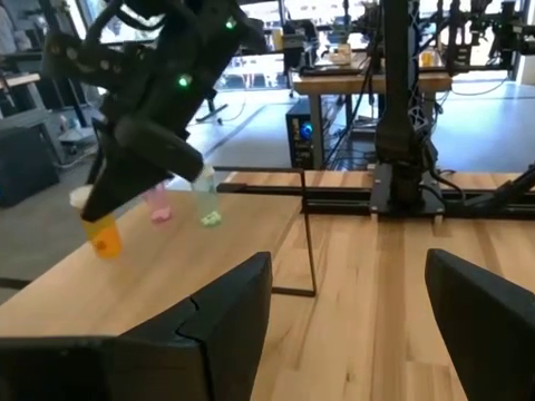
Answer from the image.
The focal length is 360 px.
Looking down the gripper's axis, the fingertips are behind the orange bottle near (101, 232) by 197 millimeters.
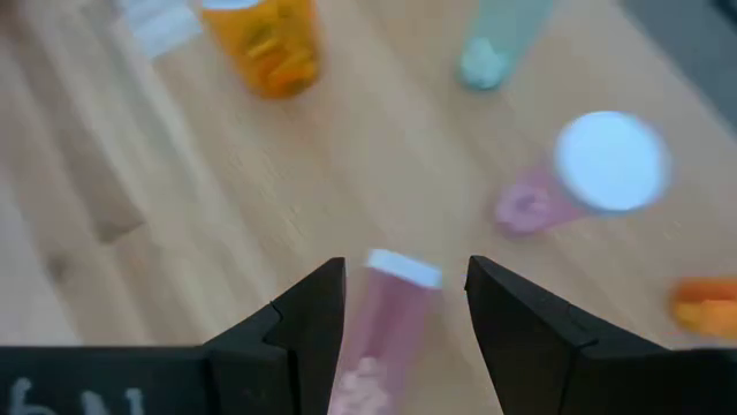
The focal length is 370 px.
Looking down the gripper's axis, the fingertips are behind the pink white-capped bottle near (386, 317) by 133 millimeters.
